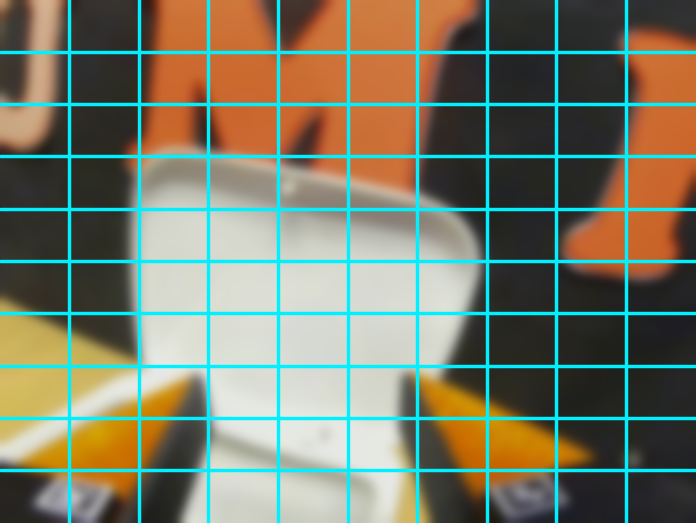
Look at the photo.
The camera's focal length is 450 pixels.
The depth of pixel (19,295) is 67.2cm.
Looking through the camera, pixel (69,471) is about 8.3cm away.
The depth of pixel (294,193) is 20.5cm.
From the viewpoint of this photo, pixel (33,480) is 6.7cm away.
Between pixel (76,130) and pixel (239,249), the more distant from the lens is pixel (76,130).
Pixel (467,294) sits 20.6cm from the camera.
